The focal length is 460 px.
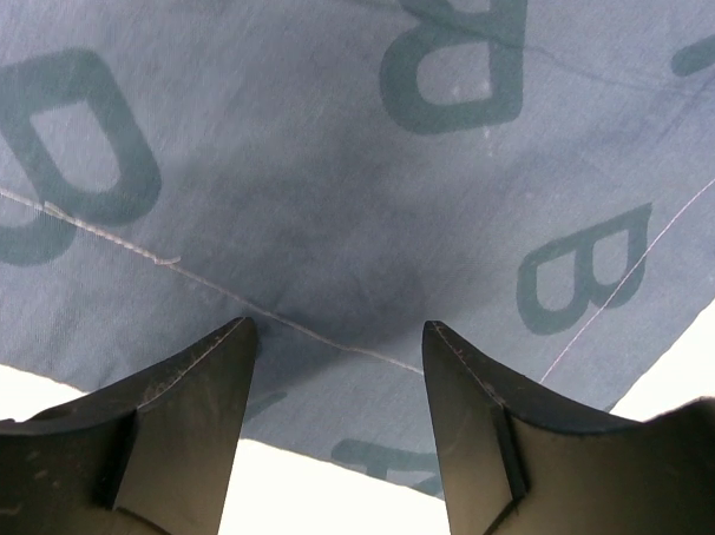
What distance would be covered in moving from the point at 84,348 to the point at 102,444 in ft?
0.29

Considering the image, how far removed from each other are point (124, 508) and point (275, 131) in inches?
3.71

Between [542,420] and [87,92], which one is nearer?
[542,420]

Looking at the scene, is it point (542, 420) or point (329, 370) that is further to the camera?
point (329, 370)

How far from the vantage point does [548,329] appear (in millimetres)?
180

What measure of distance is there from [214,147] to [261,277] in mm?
40

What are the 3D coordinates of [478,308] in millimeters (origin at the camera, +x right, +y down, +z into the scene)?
(44, 15, 168)

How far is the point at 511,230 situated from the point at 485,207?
1.4 cm

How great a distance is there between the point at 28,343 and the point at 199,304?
0.05m

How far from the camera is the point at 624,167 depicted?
0.16 metres

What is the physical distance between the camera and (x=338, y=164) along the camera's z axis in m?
0.13

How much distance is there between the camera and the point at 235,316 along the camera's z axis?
0.472 ft

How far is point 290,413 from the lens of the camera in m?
0.16

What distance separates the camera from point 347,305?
0.501ft

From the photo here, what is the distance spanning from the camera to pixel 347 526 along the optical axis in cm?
19.6

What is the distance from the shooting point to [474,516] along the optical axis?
88 mm

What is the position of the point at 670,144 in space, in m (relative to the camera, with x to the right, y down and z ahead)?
(0.110, -0.043, 0.161)

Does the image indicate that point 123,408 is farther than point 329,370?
No

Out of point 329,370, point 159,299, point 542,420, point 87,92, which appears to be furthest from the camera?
point 329,370

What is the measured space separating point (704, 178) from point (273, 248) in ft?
0.53

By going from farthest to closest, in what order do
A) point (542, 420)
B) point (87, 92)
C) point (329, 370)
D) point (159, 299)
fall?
point (329, 370), point (159, 299), point (87, 92), point (542, 420)

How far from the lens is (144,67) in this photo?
4.41 inches

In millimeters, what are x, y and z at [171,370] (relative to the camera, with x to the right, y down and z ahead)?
(-39, 22, 97)
